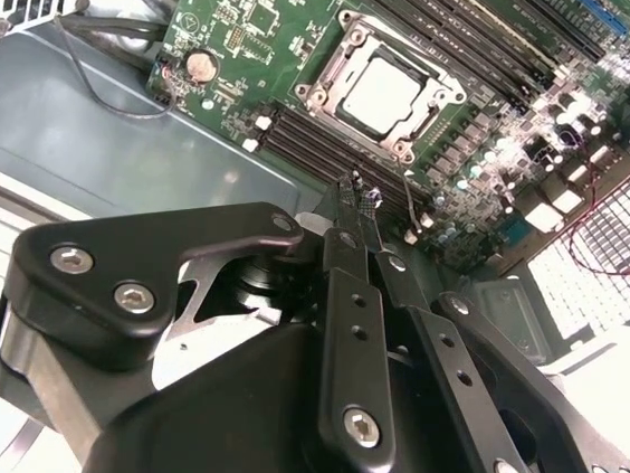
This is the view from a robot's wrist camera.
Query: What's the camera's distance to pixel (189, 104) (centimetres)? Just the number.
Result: 32.3
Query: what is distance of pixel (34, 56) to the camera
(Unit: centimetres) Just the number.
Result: 27.8
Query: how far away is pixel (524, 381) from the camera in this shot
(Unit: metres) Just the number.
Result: 0.097
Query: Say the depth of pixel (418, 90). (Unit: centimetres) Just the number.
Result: 29.5
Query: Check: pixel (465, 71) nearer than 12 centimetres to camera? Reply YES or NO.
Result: NO.
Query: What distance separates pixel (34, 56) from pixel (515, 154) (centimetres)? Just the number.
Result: 33.5
